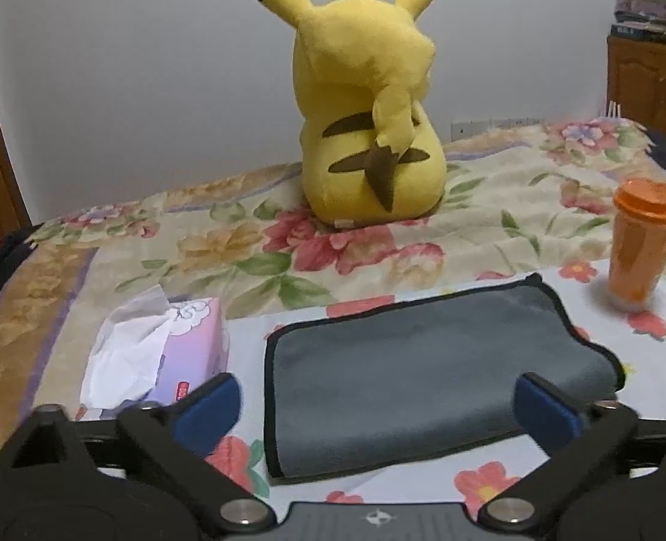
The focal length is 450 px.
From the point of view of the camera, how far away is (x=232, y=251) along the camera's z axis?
684mm

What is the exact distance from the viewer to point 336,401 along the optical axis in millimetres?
350

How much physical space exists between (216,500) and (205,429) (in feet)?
0.198

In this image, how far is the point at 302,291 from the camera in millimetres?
561

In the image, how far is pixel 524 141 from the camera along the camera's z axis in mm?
893

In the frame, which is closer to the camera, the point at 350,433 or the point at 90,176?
the point at 350,433

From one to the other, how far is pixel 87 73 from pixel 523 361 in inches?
65.72

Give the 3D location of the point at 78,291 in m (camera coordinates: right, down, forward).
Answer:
(-0.384, 0.030, 0.601)

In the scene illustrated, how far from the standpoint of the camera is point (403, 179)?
63.3 cm

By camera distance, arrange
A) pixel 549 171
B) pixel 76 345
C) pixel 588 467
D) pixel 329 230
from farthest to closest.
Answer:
1. pixel 549 171
2. pixel 329 230
3. pixel 76 345
4. pixel 588 467

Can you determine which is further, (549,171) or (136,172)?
(136,172)

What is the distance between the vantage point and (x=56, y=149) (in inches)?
58.32

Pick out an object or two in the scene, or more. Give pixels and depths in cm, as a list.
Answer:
- folded gray towel (425, 375): 36.5 cm

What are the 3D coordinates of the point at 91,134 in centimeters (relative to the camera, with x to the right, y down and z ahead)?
(-92.4, -50.7, 147.6)

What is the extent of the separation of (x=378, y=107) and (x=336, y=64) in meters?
0.082

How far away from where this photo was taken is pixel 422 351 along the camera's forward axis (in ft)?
1.296

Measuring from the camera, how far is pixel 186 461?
0.076m

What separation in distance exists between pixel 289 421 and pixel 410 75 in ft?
1.525
